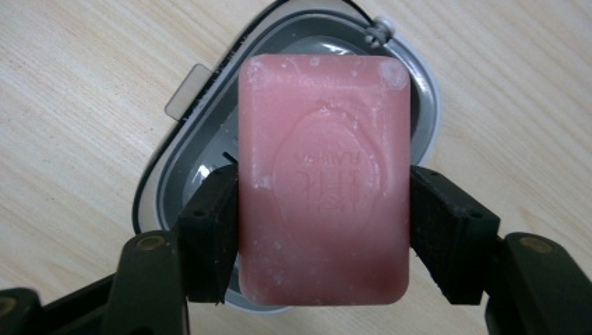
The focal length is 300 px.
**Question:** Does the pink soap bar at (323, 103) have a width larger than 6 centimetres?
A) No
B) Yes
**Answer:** A) No

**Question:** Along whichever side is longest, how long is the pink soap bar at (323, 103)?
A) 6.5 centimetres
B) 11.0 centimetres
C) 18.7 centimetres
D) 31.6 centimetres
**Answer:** A) 6.5 centimetres

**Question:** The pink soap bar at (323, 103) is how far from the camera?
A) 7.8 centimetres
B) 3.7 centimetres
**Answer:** A) 7.8 centimetres

